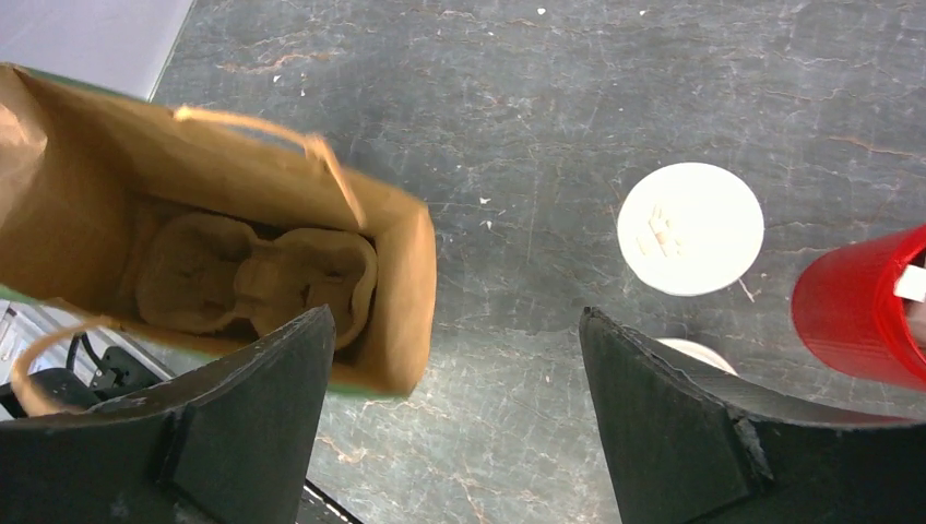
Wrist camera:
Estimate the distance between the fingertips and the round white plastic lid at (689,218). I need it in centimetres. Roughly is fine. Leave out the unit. 23
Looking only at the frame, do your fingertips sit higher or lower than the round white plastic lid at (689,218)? lower
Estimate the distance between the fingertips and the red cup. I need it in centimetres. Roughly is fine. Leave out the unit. 28
